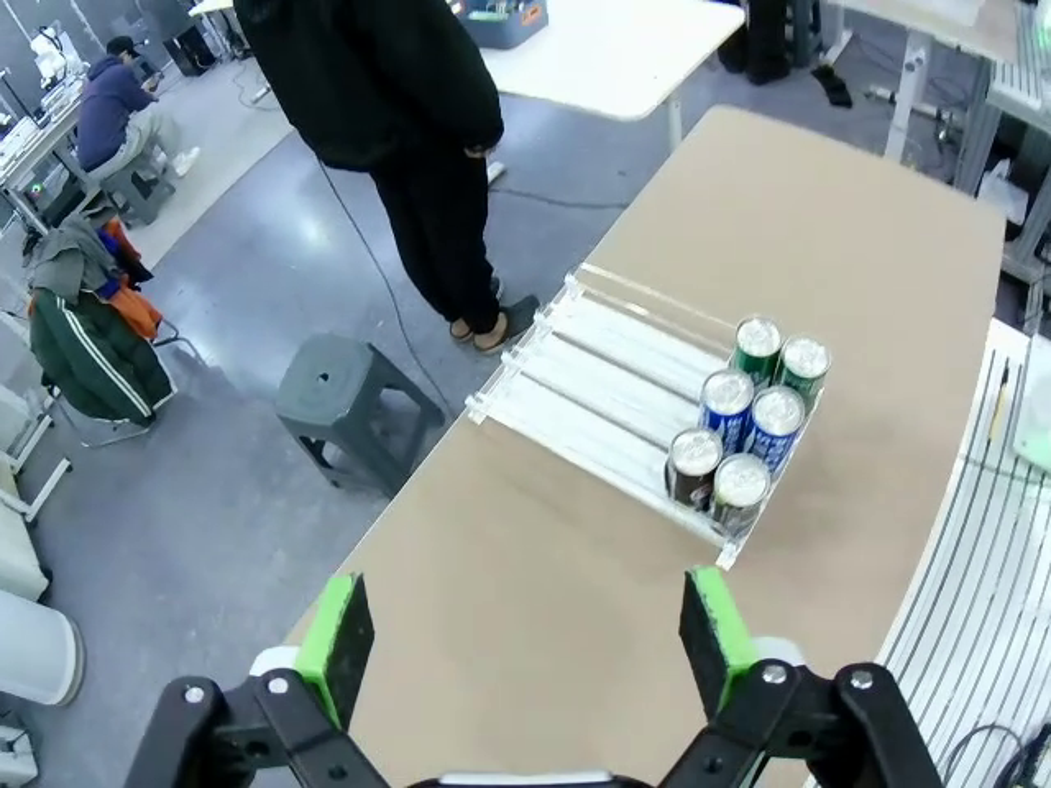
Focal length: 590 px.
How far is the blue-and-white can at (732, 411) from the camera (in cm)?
59.0
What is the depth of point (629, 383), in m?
0.746
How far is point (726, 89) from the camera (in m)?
2.453
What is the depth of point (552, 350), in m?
0.795
